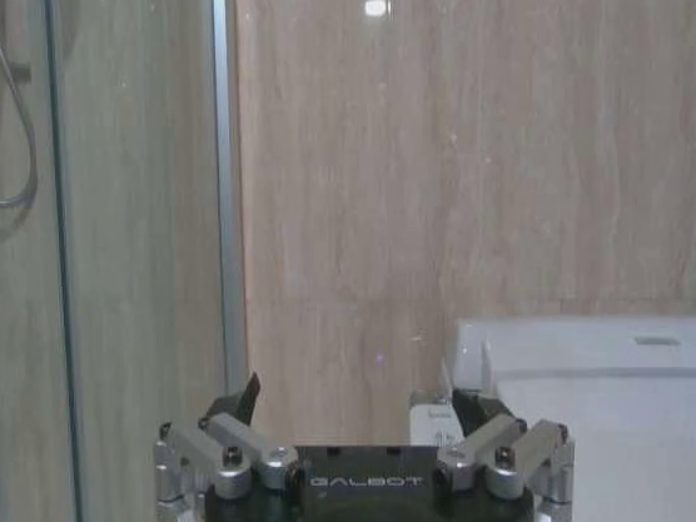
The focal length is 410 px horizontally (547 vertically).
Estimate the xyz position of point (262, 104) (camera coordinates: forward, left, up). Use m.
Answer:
(0.710, 0.149, 0.204)

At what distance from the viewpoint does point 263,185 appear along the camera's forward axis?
2.318 ft

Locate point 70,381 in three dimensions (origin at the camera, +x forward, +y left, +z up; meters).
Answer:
(0.409, 0.285, -0.092)

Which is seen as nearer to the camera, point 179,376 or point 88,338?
point 88,338

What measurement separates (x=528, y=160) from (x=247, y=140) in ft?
1.582

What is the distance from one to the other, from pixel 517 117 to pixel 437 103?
0.131 m

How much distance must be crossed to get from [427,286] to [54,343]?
54.0 centimetres

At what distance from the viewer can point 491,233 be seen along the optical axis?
2.355 ft

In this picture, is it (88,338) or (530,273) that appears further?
(530,273)

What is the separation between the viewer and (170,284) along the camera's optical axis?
24.09 inches

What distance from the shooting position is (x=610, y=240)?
0.696 m

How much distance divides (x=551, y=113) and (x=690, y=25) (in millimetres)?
225

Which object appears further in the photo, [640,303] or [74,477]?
[640,303]

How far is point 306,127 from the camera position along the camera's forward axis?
703 millimetres

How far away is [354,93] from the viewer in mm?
697

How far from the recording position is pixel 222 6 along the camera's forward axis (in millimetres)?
697

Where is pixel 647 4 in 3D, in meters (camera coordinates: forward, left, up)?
(0.653, -0.475, 0.305)

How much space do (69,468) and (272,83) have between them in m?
0.518

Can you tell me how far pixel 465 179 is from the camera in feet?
2.271

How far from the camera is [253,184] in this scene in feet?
2.324

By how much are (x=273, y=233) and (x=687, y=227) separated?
0.689 meters
